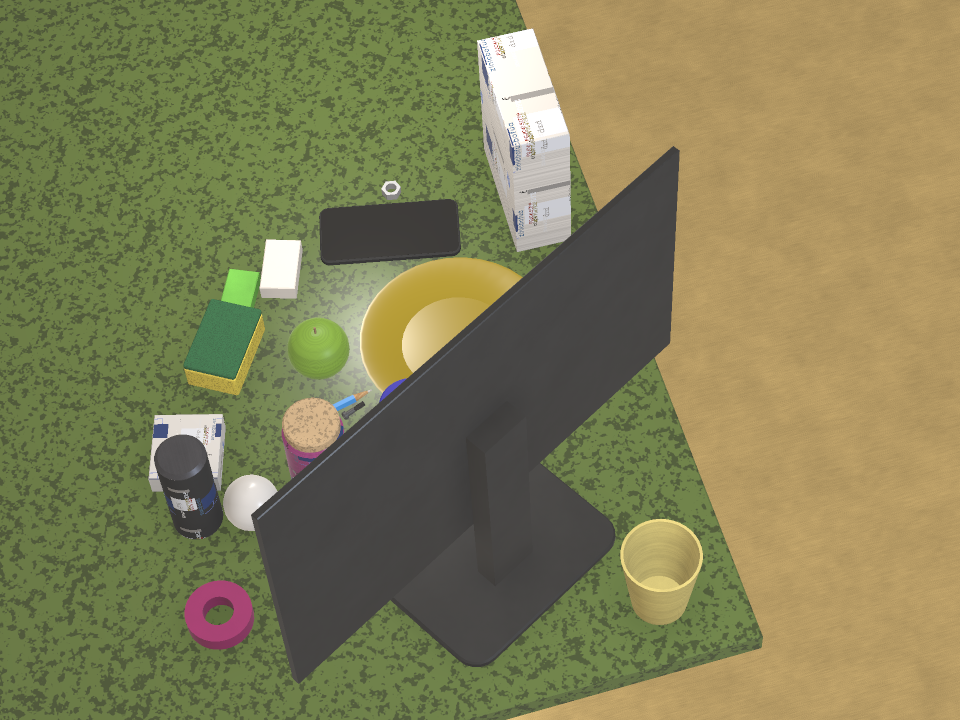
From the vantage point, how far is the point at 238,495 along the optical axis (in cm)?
241.2

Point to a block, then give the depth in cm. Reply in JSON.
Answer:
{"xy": [241, 287], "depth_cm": 259.8}

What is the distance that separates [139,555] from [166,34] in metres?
0.708

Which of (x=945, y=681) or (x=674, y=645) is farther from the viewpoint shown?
(x=945, y=681)

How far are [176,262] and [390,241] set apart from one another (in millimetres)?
243

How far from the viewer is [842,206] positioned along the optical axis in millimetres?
3600

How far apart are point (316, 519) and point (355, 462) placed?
0.062m

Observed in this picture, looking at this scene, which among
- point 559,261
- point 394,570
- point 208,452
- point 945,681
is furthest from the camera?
point 945,681

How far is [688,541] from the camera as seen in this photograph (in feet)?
7.646

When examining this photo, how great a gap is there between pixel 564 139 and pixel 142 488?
0.581 meters

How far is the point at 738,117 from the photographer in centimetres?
370.2

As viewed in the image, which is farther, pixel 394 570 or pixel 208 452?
pixel 208 452

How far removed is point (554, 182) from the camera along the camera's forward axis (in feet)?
8.326

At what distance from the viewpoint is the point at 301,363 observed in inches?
98.81

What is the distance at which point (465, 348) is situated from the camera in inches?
81.27

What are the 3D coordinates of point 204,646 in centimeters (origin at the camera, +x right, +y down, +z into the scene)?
(-28.0, 29.1, 238.2)

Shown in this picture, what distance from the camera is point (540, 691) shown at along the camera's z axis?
2.341 meters

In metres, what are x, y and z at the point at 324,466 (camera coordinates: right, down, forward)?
(-0.133, 0.091, 1.996)
